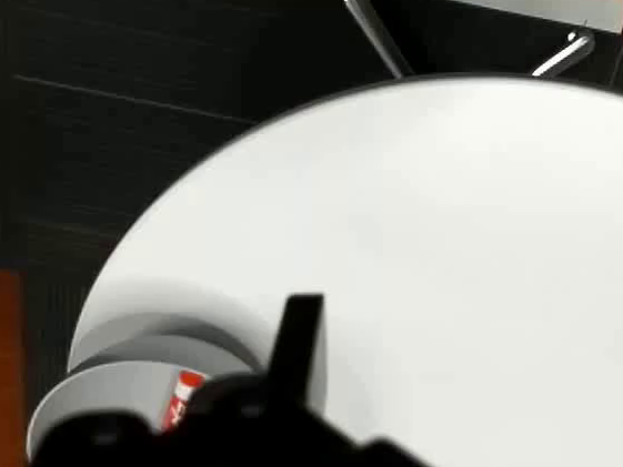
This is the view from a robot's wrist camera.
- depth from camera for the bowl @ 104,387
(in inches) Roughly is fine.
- 23 in
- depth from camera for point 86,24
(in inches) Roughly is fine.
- 48 in
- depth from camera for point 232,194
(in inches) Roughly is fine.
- 20 in
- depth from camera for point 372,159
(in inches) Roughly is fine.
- 19 in
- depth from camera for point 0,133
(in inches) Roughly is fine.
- 52 in
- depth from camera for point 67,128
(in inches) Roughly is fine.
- 52 in
